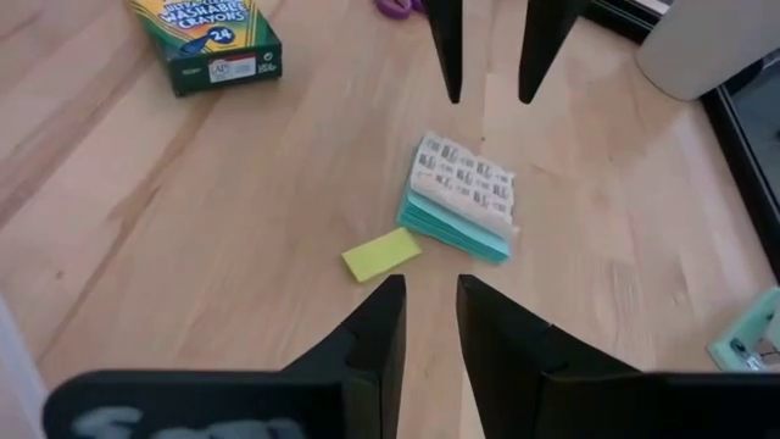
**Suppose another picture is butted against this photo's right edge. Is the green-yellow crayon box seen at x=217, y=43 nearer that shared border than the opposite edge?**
no

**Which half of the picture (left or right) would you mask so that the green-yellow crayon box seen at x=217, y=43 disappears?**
left

